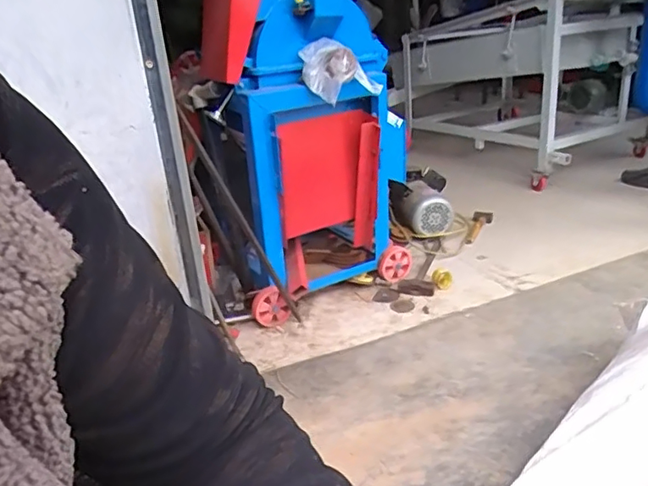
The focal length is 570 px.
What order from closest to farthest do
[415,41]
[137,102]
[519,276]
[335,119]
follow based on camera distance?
[137,102] → [335,119] → [519,276] → [415,41]

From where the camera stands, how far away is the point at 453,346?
1.378 m

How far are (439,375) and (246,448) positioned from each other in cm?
100.7

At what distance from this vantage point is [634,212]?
200.1cm

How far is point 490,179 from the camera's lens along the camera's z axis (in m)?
2.305

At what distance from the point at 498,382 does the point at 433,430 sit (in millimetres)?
212

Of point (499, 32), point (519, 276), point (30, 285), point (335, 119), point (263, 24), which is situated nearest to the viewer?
point (30, 285)

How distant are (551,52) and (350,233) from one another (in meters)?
1.044

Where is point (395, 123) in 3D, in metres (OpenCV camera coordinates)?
(0.197, -0.331, 1.568)

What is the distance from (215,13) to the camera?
135.9 cm

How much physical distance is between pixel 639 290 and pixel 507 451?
2.379 feet

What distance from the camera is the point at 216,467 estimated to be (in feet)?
1.084

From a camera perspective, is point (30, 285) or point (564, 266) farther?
point (564, 266)

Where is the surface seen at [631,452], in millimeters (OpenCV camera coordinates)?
(459, 313, 846)

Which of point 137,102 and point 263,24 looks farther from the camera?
point 263,24

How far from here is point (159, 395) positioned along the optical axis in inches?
11.60

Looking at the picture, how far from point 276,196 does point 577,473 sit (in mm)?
847

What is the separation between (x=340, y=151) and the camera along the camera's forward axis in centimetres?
151.0

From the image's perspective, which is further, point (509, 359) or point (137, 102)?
point (509, 359)

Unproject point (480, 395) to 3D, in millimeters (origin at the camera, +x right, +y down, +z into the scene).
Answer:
(335, 327, 1212)

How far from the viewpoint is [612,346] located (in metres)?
1.346

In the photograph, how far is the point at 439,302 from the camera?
1.513 m

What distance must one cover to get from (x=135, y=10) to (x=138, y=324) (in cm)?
61.1
